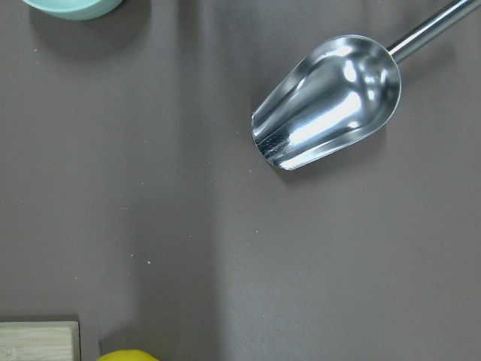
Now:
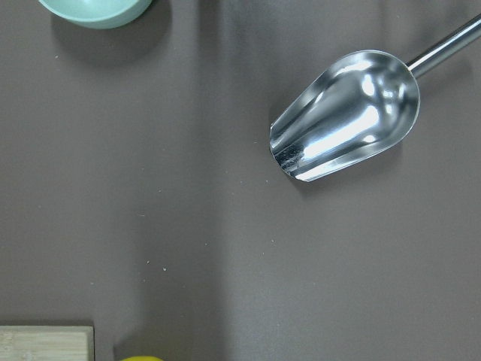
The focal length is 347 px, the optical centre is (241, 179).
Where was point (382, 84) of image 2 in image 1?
[363, 70]
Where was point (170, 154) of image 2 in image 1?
[152, 146]
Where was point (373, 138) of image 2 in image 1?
[357, 124]
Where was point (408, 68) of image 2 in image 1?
[389, 52]
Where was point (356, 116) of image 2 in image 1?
[338, 102]
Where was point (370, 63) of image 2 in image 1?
[352, 49]
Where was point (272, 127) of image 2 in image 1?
[254, 115]
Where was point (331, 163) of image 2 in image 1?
[314, 151]
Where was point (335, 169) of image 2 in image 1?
[317, 157]
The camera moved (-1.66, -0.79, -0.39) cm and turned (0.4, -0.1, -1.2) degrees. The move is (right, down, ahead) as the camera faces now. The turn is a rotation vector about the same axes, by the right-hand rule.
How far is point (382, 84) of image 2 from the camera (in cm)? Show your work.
In image 1: (363, 70)
Lens distortion: small
Without the rotation = (363, 70) rotated by (-0.4, 0.1, 1.2) degrees = (366, 75)
Shift in x = 366 − 382 = -16 px
Pixels from centre = 366 − 241 = 125 px
Depth = (focal length × move right − pixels from centre × move ahead) / shift = (347 × (-1.66) − 125 × (-0.39)) / (-16) = (-576.02 − (-48.75)) / (-16) = -527.27 / (-16) = 33.0 cm
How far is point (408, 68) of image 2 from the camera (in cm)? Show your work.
In image 1: (389, 52)
Lens distortion: small
Without the rotation = (389, 52) rotated by (-0.4, 0.1, 1.2) degrees = (392, 58)
Shift in x = 392 − 408 = -16 px
Pixels from centre = 392 − 241 = 151 px
Depth = (focal length × move right − pixels from centre × move ahead) / shift = (347 × (-1.66) − 151 × (-0.39)) / (-16) = (-576.02 − (-58.89)) / (-16) = -517.13 / (-16) = 32.3 cm
